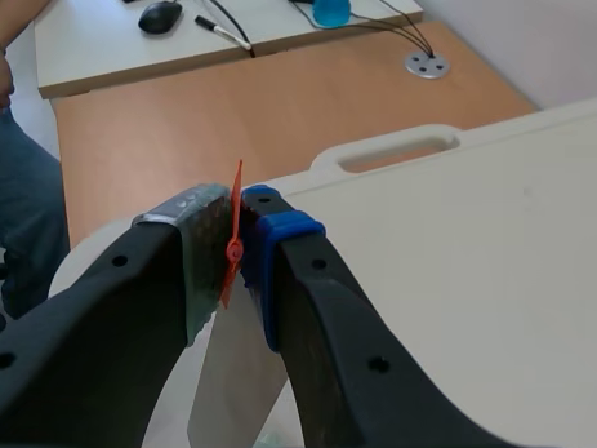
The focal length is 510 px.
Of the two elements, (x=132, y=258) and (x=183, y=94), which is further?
(x=183, y=94)

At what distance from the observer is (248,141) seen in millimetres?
710

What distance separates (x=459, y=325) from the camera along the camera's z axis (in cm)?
31.1

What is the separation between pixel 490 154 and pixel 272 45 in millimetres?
553

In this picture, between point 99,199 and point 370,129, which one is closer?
point 99,199

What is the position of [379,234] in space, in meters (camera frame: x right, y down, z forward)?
(0.055, 0.007, 0.348)

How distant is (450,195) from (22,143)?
2.757 feet

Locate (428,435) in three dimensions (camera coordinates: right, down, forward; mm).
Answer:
(14, 23, 57)

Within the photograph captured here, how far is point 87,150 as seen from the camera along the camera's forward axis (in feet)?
2.289

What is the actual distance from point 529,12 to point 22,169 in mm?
887

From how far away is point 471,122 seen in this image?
2.438ft

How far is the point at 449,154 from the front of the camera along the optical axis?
0.391m

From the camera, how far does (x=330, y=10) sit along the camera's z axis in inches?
33.79

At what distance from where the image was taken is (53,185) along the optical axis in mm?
921

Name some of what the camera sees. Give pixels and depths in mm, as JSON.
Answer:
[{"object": "thin orange handle", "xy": [235, 249], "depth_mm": 120}]

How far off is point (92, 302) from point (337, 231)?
0.911 ft

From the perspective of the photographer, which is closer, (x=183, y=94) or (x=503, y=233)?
(x=503, y=233)

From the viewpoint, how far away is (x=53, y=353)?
0.215 ft
